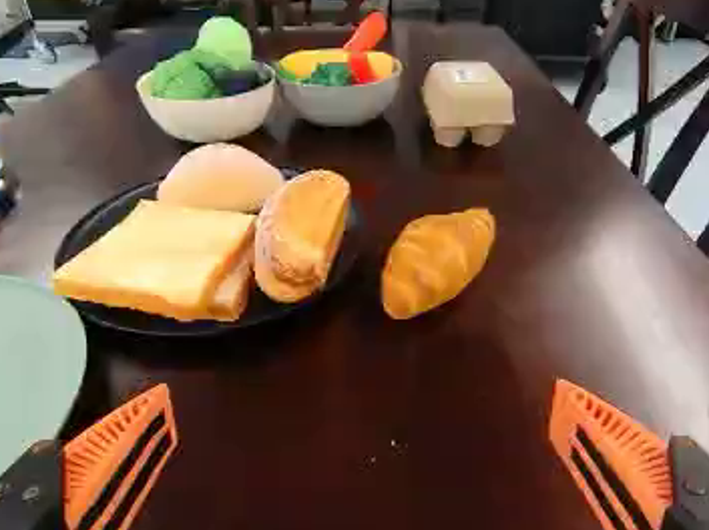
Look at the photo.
The range from the camera to the surface at x=63, y=526 is 11 centimeters.
Looking at the surface at x=374, y=31 and the surface at x=450, y=157, the camera sits closer to the surface at x=450, y=157.
The segment joining the surface at x=69, y=398 and the surface at x=374, y=31 has a length of 59 centimeters.
